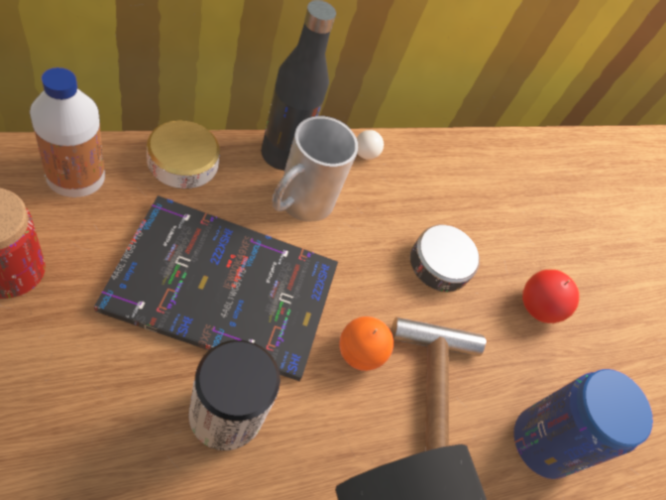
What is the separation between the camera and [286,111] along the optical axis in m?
0.714

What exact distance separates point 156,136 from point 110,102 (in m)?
0.181

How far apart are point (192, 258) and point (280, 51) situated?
0.346m

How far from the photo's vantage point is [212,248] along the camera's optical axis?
702mm

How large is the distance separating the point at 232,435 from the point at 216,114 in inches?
21.48

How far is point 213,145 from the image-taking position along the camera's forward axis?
751 mm

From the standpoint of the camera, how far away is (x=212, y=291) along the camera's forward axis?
26.54 inches

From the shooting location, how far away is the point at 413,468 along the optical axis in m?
0.260

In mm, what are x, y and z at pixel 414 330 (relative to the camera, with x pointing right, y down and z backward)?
(95, 94, -695)

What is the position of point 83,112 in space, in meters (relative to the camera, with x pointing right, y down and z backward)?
(-0.251, -0.139, -0.624)

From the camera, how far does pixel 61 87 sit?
593 mm

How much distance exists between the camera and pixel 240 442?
1.920ft

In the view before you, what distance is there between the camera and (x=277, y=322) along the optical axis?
2.207 ft

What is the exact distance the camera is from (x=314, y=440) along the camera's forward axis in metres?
0.629

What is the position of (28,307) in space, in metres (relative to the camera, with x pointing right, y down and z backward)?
(-0.309, 0.058, -0.631)

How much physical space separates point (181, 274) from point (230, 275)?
2.07 inches

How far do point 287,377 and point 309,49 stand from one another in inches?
13.95

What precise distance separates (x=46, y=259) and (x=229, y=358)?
26.2cm
